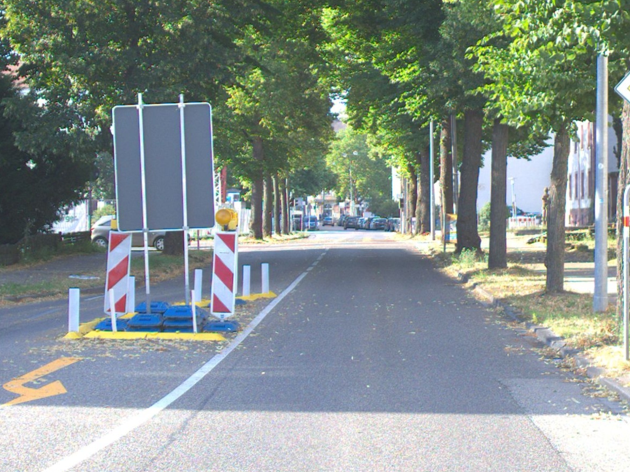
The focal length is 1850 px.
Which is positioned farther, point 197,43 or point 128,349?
point 197,43

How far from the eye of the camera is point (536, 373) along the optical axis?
58.2 ft

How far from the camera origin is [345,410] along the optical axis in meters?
14.6

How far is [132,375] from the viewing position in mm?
17301

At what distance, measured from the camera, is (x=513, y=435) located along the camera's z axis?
1299 cm

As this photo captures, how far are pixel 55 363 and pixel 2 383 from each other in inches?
79.5

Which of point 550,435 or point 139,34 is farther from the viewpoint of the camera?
point 139,34

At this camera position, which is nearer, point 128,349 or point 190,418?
point 190,418

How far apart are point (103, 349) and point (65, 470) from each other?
350 inches

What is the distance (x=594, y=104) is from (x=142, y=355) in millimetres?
11980

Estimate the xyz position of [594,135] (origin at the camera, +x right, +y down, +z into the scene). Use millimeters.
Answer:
(4373, -1568, 28812)

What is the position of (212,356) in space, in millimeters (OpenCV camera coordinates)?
(-1074, 1267, 19492)

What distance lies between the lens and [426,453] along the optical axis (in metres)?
12.0

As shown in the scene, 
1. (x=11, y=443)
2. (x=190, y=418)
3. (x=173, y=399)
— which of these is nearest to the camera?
(x=11, y=443)

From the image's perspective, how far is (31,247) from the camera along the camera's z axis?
157ft

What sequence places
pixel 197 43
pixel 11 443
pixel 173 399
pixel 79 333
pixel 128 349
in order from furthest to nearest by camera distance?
pixel 197 43
pixel 79 333
pixel 128 349
pixel 173 399
pixel 11 443

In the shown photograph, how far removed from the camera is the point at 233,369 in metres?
18.0

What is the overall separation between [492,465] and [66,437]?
3076mm

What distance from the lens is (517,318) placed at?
85.5 feet

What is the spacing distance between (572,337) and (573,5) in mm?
3938

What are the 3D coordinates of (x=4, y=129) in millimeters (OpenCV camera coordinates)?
(-8992, -3090, 53906)

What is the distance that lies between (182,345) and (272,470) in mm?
9824

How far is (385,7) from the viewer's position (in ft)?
190
